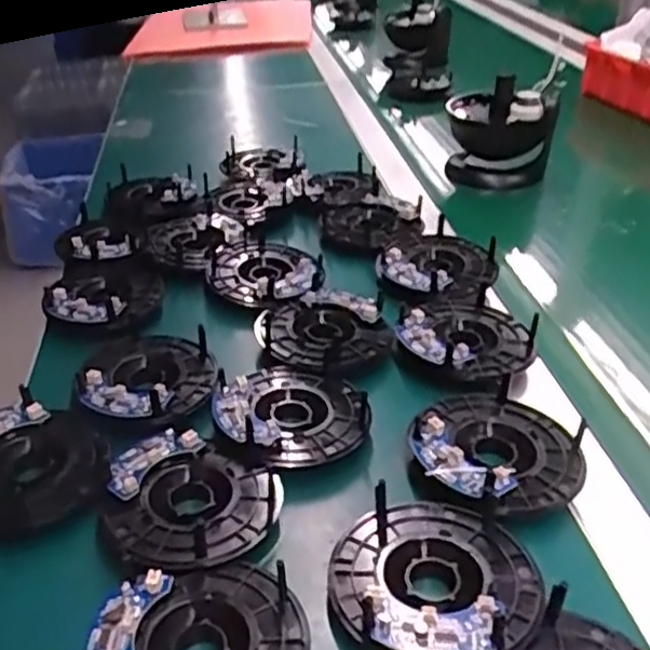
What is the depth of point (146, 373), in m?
0.50
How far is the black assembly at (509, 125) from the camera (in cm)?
83.1
